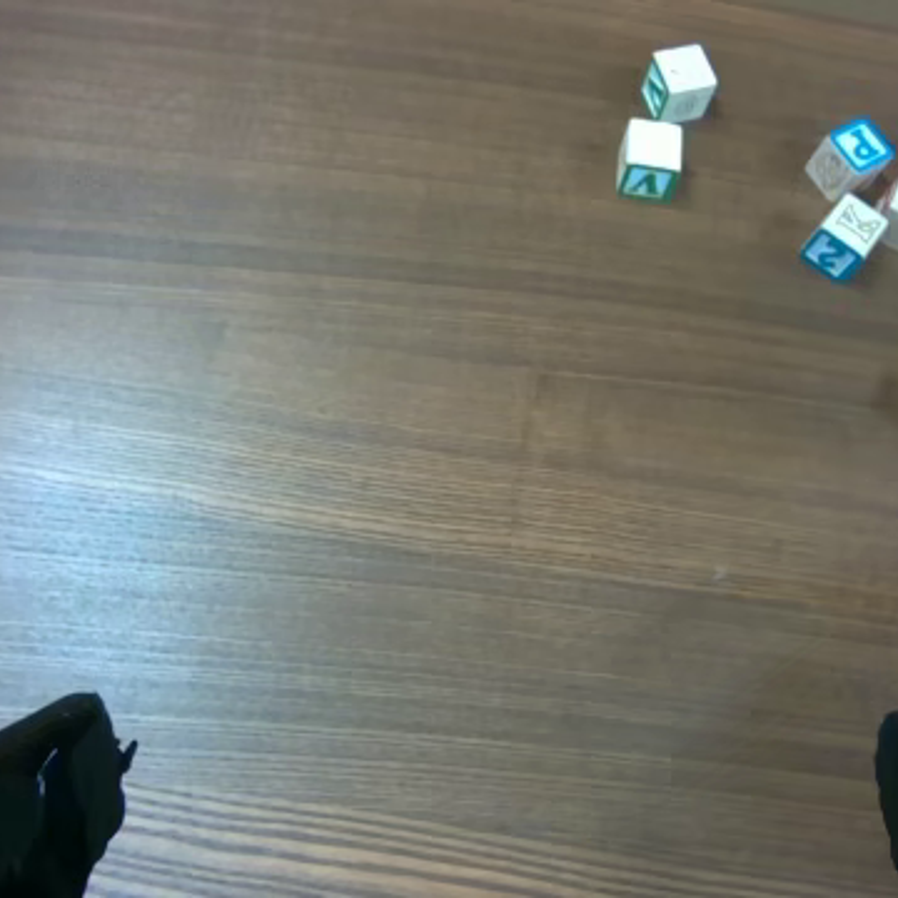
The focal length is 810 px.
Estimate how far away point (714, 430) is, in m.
0.427
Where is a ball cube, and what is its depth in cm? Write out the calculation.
Pixel: (846, 163)
Edge pixels: (827, 137), (871, 181)
Apparent size = √((871 − 827)² + (181 − 137)²) = 62 px
True size ≈ 3.6 cm
Depth = focal length × true size / apparent size = 810 × 3.6 / 62 = 47.0 cm
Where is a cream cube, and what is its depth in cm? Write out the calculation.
Pixel: (679, 78)
Edge pixels: (644, 83), (717, 83)
Apparent size = 717 − 644 = 73 px
True size ≈ 4.1 cm
Depth = focal length × true size / apparent size = 810 × 4.1 / 73 = 45.5 cm
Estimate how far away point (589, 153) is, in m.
0.475
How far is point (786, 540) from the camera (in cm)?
41.1
